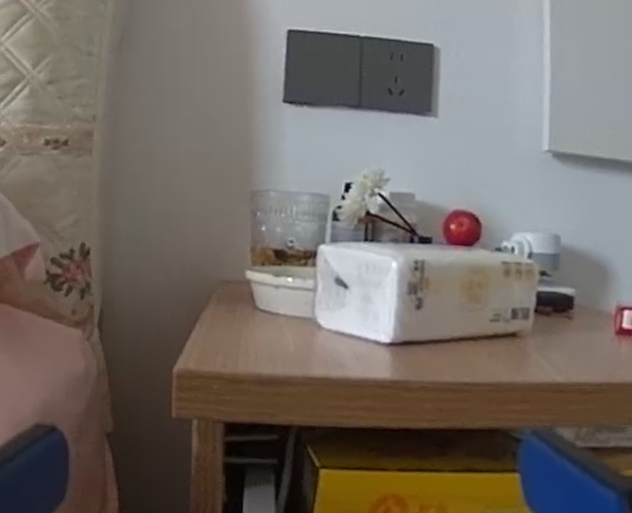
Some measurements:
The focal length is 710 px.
i need the depth for pixel (16, 333)
50.3 cm
Give a pixel on a yellow box, and its distance along the optical axis in centimetres.
(401, 506), 36.4 cm
